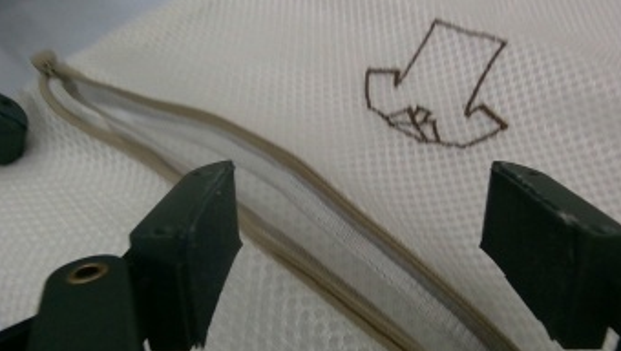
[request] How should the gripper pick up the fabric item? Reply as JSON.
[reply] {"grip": "pinch a fold of fabric", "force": "gentle", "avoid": "snagging the mesh"}
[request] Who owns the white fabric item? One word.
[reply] Unknown
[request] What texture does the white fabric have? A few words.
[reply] A fine, bumpy woven texture
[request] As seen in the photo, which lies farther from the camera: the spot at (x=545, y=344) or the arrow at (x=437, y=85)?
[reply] Farther: the arrow at (x=437, y=85)
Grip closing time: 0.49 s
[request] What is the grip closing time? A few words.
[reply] 0.49 s
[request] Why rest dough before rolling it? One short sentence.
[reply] Resting relaxes the gluten, so the dough rolls out without springing back.
